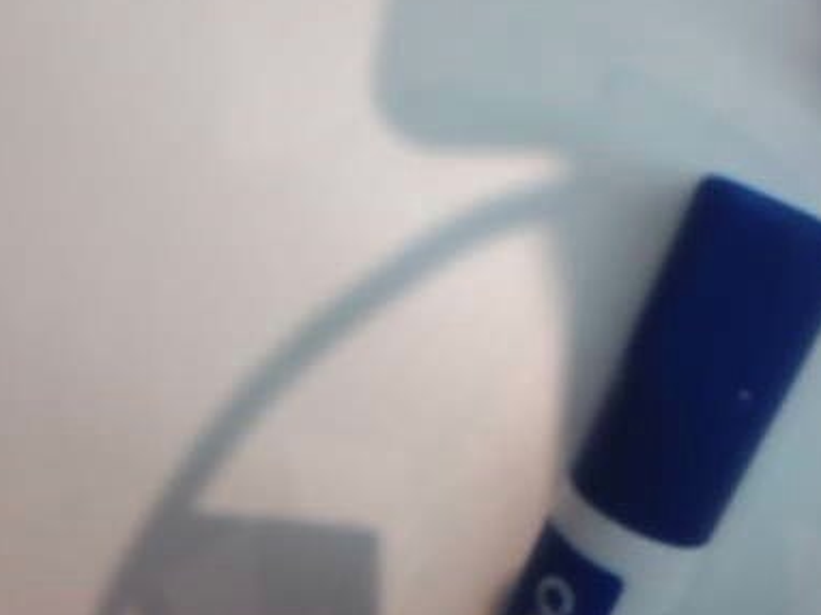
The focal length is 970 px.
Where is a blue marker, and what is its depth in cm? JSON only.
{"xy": [753, 274], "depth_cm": 8.1}
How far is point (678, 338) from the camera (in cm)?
8.4
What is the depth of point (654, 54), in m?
0.091
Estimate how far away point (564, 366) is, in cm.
9.9
